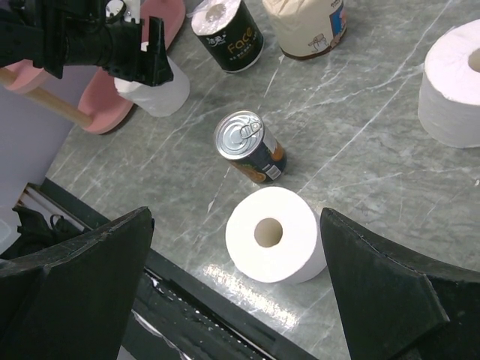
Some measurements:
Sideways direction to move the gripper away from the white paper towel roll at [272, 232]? left
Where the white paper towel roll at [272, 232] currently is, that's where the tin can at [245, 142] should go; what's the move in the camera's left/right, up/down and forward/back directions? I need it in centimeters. right 3.2, down 11.2, back 3.4
